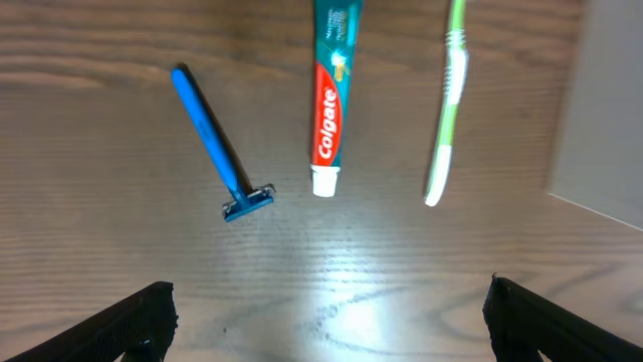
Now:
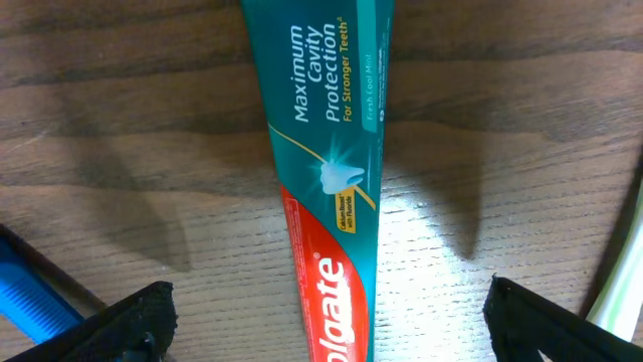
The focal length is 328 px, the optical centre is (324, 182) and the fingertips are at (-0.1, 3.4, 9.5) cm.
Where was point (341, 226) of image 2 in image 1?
[336, 78]
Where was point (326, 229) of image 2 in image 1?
[331, 78]
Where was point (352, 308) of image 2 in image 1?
[337, 113]
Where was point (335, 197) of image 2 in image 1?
[335, 67]
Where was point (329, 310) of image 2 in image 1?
[326, 114]
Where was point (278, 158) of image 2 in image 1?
[318, 50]
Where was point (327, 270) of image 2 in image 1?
[329, 95]
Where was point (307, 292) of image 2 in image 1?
[319, 105]
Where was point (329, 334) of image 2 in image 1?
[325, 126]
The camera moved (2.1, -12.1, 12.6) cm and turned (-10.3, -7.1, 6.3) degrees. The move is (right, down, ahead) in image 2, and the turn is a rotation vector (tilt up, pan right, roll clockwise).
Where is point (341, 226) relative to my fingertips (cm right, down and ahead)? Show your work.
Match in image 1: (336, 78)
Lens distortion: small
Without the rotation = (336, 78) rotated by (10.3, 7.1, -6.3) degrees = (364, 4)
Shift in y = 4 − 226 = -222 px
Pixels from centre = 4 − 182 = -178 px
Depth = (focal length × move down − pixels from centre × move ahead) ÷ shift = (328 × (-12.1) − (-178) × 12.6) ÷ (-222) = (-3968.8 − (-2242.8)) ÷ (-222) = -1726 ÷ (-222) = 7.8 cm
Right of the camera = (x − centre x) × depth ÷ focal length = (341 − 324) × 7.8 ÷ 328 = 0.4 cm
Down from the camera = (y − centre y) × depth ÷ focal length = (226 − 182) × 7.8 ÷ 328 = 1.0 cm
From the fingertips = (right, down, depth) − fingertips = (0.4, 1.0, 7.8) − (-0.1, 3.4, 9.5) = (0.5, -2.4, -1.7) cm
Would the fingertips close on that exact spot? no
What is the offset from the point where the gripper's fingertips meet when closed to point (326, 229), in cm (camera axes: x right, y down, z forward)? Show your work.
Match in image 1: (331, 78)
Lens distortion: small
Without the rotation = (331, 78) rotated by (10.3, 7.1, -6.3) degrees = (358, 5)
Shift in y = 5 − 229 = -224 px
Pixels from centre = 5 − 182 = -177 px
Depth = (focal length × move down − pixels from centre × move ahead) ÷ shift = (328 × (-12.1) − (-177) × 12.6) ÷ (-224) = (-3968.8 − (-2230.2)) ÷ (-224) = -1738.6 ÷ (-224) = 7.8 cm
Right of the camera = (x − centre x) × depth ÷ focal length = (326 − 324) × 7.8 ÷ 328 = 0.0 cm
Down from the camera = (y − centre y) × depth ÷ focal length = (229 − 182) × 7.8 ÷ 328 = 1.1 cm
From the fingertips = (right, down, depth) − fingertips = (0.0, 1.1, 7.8) − (-0.1, 3.4, 9.5) = (0.1, -2.3, -1.7) cm
Would the fingertips close on that exact spot? no
